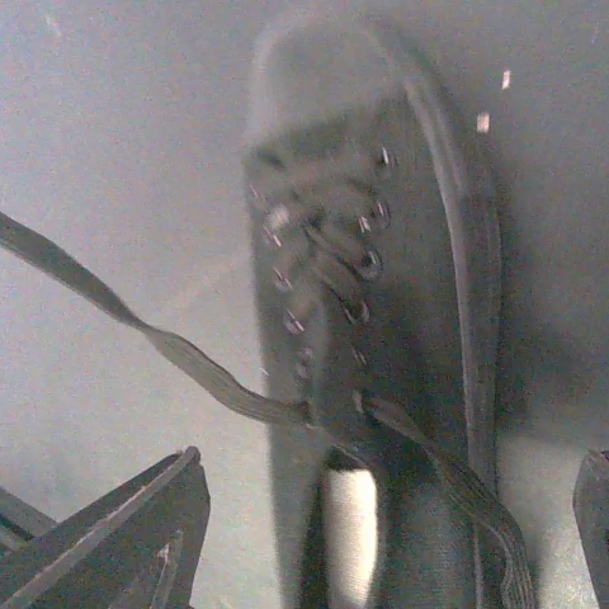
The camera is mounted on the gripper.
What's the approach-axis offset to the shoe @ <374, 225> from the fingertips?
7.8cm
Where do I need to move, side to side and up and down, to be pointing at the shoe @ <374, 225>?
left by 0.5cm, then up by 2.7cm
